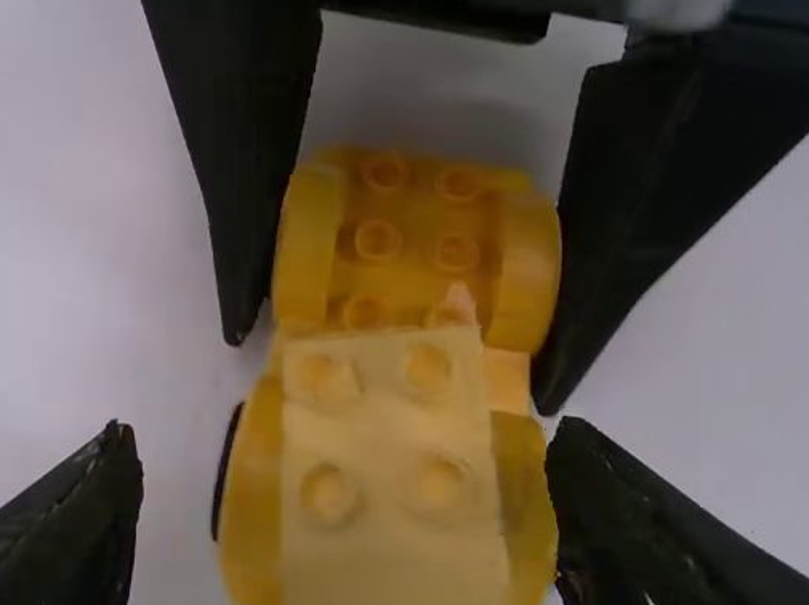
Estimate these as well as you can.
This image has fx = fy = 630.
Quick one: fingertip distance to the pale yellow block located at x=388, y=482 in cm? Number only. 1
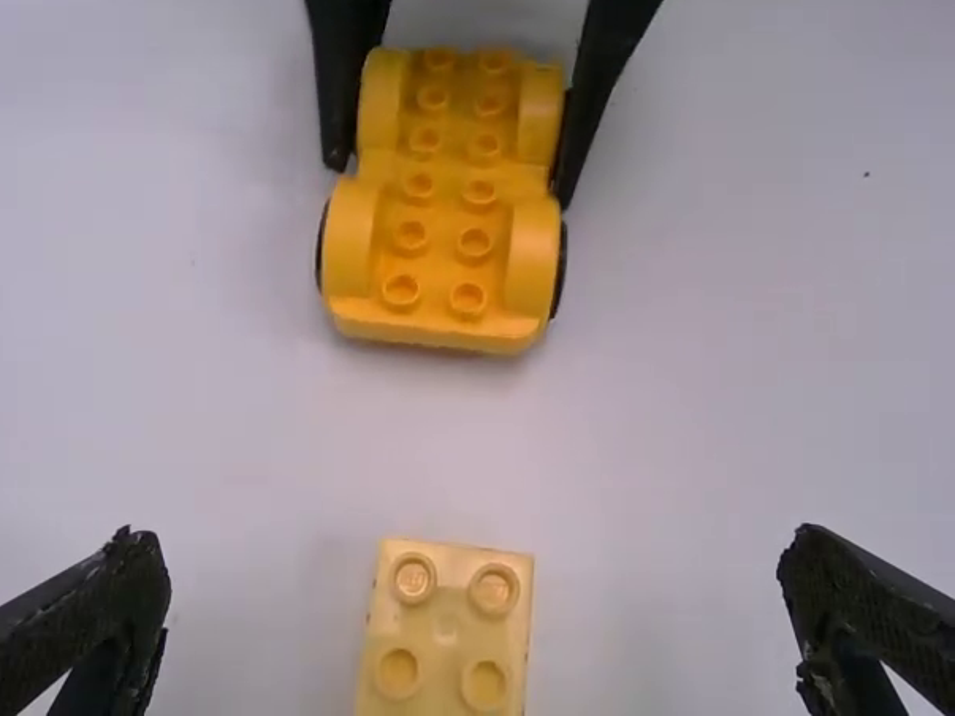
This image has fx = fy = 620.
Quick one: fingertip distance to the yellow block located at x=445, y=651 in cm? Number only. 3
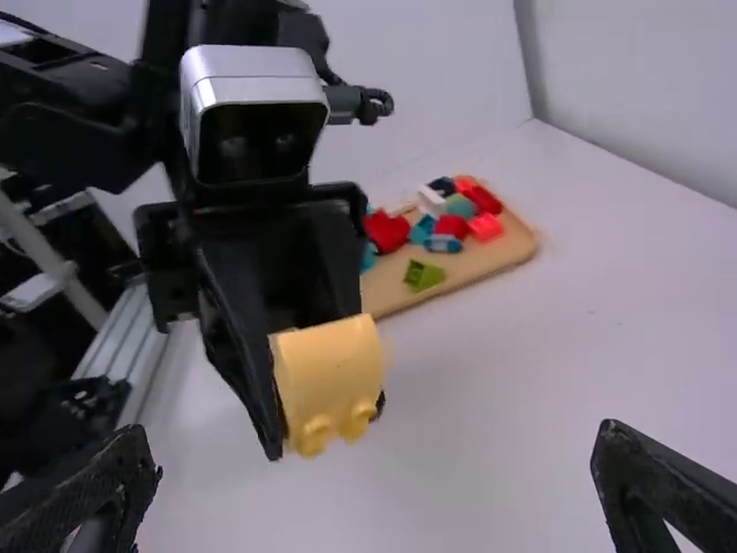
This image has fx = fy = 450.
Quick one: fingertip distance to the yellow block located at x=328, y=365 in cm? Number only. 4
